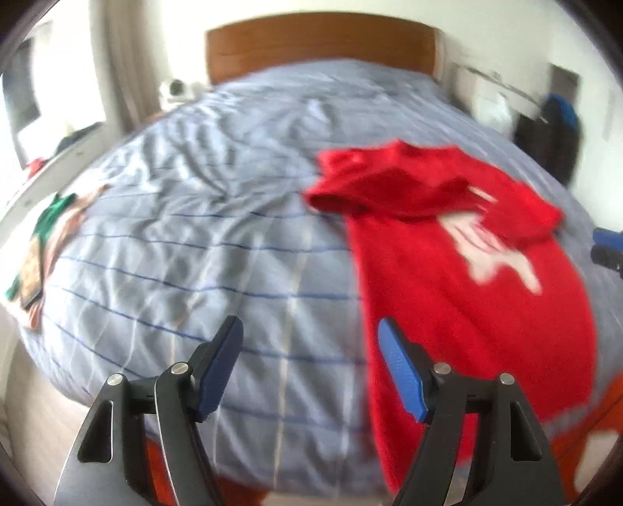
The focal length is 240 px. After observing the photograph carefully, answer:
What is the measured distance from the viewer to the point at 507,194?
0.310m

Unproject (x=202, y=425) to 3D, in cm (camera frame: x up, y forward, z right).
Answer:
(-13.0, 13.8, -8.2)

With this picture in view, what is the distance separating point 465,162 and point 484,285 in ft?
1.004

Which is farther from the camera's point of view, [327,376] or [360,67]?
[360,67]

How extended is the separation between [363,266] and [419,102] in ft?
3.572

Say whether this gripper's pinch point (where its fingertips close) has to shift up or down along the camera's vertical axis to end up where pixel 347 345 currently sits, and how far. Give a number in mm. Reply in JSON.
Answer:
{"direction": "down", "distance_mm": 32}

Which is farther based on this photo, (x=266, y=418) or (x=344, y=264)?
(x=344, y=264)

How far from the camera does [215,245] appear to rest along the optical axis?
0.247 m

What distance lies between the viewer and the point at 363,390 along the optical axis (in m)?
0.152

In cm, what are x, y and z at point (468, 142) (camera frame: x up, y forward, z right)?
(29.8, 47.4, 41.6)

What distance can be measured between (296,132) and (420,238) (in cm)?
36.7

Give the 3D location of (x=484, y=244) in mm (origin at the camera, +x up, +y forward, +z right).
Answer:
(15, 229, 208)

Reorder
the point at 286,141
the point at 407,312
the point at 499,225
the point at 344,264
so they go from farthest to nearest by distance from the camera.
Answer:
the point at 286,141, the point at 499,225, the point at 344,264, the point at 407,312

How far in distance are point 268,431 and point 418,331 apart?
136 millimetres

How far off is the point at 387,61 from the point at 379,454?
76.54 inches

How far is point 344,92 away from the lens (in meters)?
0.913

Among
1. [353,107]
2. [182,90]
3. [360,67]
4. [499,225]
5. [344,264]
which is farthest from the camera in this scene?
[182,90]

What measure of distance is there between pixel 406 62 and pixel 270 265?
186.8 centimetres

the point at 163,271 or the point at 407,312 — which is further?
the point at 163,271

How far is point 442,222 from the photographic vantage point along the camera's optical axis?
25.6 centimetres

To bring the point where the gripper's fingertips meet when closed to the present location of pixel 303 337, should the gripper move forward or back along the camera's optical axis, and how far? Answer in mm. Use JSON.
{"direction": "forward", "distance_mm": 48}

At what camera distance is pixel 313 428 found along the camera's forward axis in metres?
0.142

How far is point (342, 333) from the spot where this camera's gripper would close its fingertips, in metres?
0.060

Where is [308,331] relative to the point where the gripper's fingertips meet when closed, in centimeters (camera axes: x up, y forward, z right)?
(-2.3, 5.0, 0.0)

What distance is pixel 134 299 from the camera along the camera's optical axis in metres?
0.198

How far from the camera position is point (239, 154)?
404 mm

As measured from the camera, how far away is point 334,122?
52.4cm
